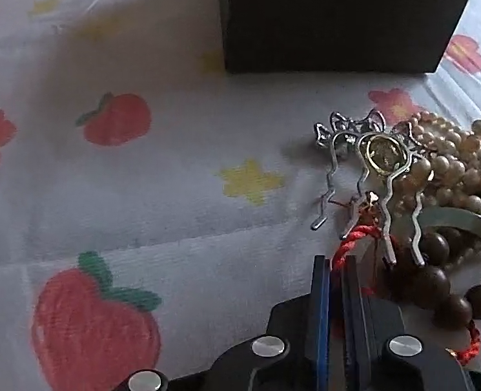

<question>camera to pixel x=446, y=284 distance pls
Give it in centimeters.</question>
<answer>11.8 cm</answer>
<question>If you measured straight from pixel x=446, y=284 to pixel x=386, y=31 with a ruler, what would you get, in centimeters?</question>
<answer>13.5 cm</answer>
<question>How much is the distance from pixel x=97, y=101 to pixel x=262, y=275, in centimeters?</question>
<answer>12.0 cm</answer>
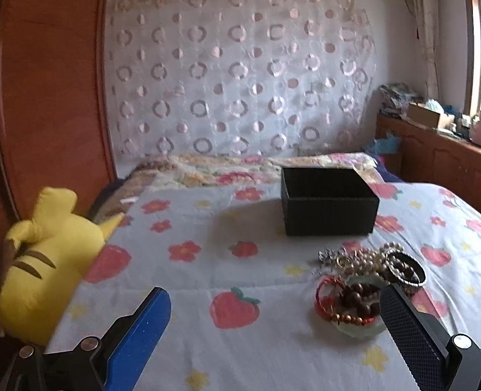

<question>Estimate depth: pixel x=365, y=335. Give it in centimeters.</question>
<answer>19.0 cm</answer>
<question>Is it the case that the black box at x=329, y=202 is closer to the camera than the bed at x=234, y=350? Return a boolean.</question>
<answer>False</answer>
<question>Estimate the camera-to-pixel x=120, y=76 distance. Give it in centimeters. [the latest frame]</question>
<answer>190.0 cm</answer>
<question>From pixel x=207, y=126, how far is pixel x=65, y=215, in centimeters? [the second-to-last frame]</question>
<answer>7.5 cm</answer>
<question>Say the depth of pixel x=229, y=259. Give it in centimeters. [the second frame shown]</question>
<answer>31.0 cm</answer>
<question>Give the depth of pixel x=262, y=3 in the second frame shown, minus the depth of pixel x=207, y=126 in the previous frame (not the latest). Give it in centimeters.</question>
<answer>153.2 cm</answer>
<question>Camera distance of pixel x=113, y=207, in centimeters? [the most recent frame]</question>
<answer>93.1 cm</answer>
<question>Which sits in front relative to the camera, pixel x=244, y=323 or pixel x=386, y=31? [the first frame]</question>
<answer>Pixel x=244, y=323</answer>
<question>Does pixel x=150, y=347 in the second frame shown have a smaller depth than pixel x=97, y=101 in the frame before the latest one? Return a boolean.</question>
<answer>True</answer>
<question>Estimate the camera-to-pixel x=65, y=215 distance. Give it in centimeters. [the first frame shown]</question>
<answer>15.1 cm</answer>
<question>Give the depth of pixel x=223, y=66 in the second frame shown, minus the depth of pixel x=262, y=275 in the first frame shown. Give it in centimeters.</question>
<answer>180.0 cm</answer>
